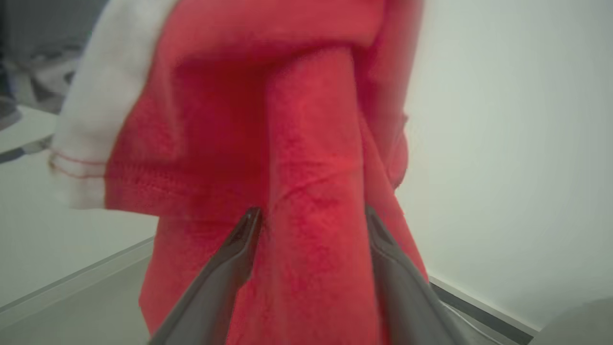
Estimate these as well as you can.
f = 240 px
The spot at pixel (555, 98) appears at a camera distance of 377 mm.
The spot at pixel (414, 120) lies at roughly 546 mm from the camera.
The range from the camera to the spot at pixel (425, 179) is 577 mm.
The 3D distance between the spot at pixel (529, 276) and the spot at pixel (524, 199) comes to 182 mm.
In this image, the depth of the spot at pixel (529, 276) is roughly 494 mm.
Measured in 3D, the distance from the spot at pixel (531, 320) to the spot at pixel (528, 180) is 349 mm.
In camera coordinates, the spot at pixel (524, 199) has a depth of 455 mm.
Measured from the camera, the spot at pixel (531, 320) is 522 mm away.
